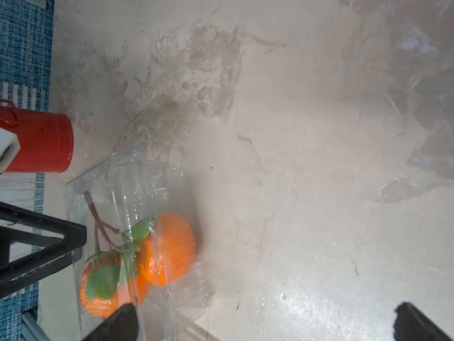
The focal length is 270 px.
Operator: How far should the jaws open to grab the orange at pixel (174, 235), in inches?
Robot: ~2.0 inches
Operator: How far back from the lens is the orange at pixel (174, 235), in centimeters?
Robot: ~25.1 centimeters
